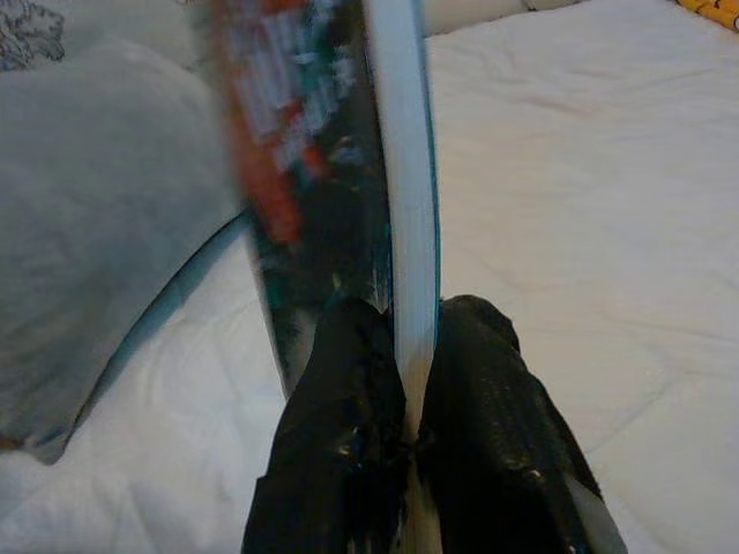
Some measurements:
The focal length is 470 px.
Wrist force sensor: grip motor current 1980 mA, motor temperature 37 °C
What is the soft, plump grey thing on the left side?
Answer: A pillow or cushion
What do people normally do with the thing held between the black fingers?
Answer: Read it
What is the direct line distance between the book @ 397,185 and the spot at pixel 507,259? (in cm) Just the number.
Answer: 36.3
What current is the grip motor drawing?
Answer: 1980 mA
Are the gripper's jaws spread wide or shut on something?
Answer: Closed on an object
